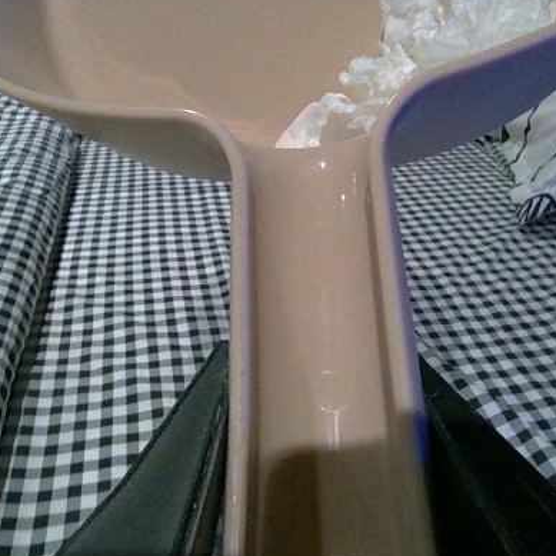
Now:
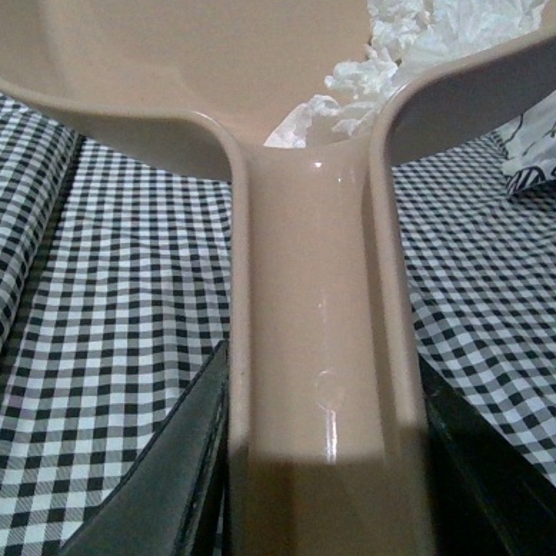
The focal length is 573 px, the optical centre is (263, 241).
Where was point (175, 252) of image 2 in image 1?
[172, 327]
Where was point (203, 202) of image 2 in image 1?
[200, 262]
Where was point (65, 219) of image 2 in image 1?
[54, 297]
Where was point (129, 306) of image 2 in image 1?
[126, 400]
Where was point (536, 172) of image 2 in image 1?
[548, 199]
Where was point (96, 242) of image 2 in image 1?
[88, 322]
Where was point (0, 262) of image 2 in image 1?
out of view
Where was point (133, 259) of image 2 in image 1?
[129, 340]
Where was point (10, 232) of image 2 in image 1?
out of view
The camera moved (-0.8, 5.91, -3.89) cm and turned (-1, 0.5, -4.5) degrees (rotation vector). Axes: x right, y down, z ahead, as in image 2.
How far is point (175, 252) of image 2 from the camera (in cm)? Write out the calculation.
Match in image 1: (172, 327)
Lens distortion: small
Corrected for the turn = (172, 327) rotated by (1, -0.5, 4.5) degrees = (161, 309)
Shift in y = 309 - 252 = 57 px
Pixels from centre = 309 - 241 = 68 px
Depth = (focal length · move down - pixels from centre · move ahead) / shift = (573 · 5.91 - 68 · (-3.89)) / 57 = (3386.43 - (-264.52)) / 57 = 3650.95 / 57 = 64.1 cm
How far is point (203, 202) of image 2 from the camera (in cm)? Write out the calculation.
Match in image 1: (200, 262)
Lens distortion: small
Corrected for the turn = (200, 262) rotated by (1, -0.5, 4.5) degrees = (194, 247)
Shift in y = 247 - 202 = 45 px
Pixels from centre = 247 - 241 = 6 px
Depth = (focal length · move down - pixels from centre · move ahead) / shift = (573 · 5.91 - 6 · (-3.89)) / 45 = (3386.43 - (-23.34)) / 45 = 3409.77 / 45 = 75.8 cm
